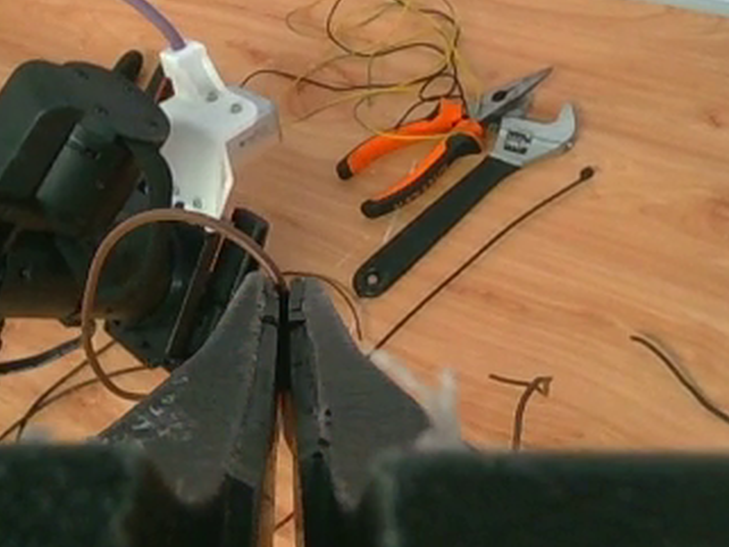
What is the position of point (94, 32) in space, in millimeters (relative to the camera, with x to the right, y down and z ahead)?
(-240, -213, 751)

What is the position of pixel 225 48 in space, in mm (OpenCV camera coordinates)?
(-114, -185, 707)

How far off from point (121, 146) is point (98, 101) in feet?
0.076

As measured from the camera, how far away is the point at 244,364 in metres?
0.103

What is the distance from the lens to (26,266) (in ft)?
1.240

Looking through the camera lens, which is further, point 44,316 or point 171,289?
point 171,289

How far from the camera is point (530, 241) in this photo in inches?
22.46

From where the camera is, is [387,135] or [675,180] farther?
[387,135]

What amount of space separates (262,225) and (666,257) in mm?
248

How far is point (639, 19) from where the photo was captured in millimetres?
635

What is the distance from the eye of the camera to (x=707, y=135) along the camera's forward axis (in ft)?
1.904

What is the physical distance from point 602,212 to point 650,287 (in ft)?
0.189

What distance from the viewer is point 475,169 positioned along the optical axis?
23.43 inches

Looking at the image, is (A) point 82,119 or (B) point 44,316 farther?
(B) point 44,316

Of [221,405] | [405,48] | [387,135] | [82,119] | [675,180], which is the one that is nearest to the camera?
[221,405]

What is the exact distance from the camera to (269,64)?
0.689 meters

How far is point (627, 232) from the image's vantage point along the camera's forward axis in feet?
1.839

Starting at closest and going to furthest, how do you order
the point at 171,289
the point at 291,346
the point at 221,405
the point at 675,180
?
the point at 221,405, the point at 291,346, the point at 171,289, the point at 675,180

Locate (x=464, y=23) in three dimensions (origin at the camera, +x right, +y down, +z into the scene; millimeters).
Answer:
(76, -191, 667)

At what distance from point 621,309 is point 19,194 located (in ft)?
1.148

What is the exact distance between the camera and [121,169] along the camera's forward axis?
36.6 centimetres

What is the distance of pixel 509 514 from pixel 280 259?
0.571 metres

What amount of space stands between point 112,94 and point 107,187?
1.72 inches
